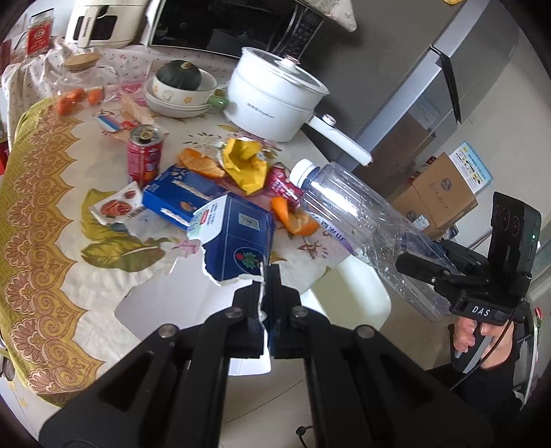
Would the spot at pixel (286, 174) be more than 200 mm from the camera in this shot?
1) Yes
2) No
1) Yes
Depth to the spot at pixel (407, 107), please.
1) 225 mm
2) 919 mm
3) 455 mm
3) 455 mm
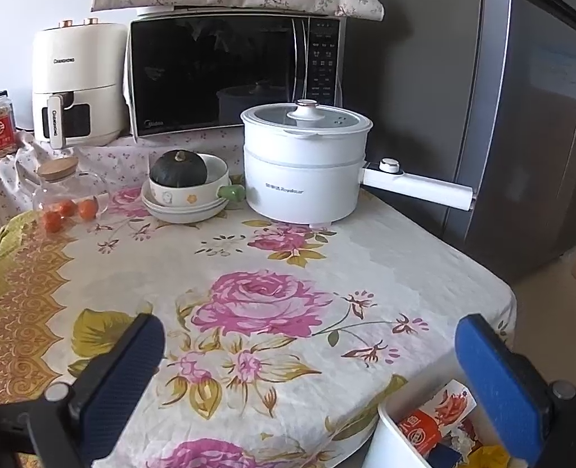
Would the spot at pixel (302, 193) be more than 1200 mm from the camera in this shot?
1) No
2) Yes
1) No
Depth to the spot at pixel (242, 33), please.
1) 341 mm
2) 607 mm
2) 607 mm
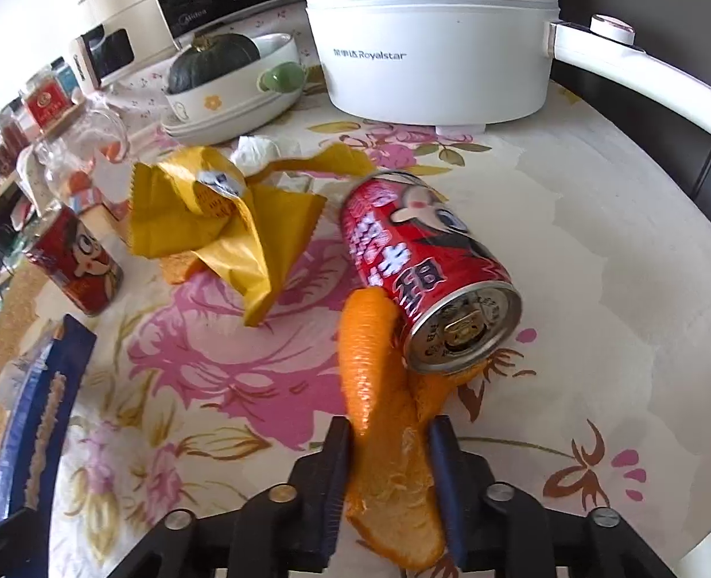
Would the spot at pixel (563, 133) be more than 500 mm from the camera in this shot?
1) No
2) Yes
1) No
Depth to the spot at pixel (198, 97), please.
1) 546 mm
2) 147 mm
3) 76 mm
4) 284 mm
4) 284 mm
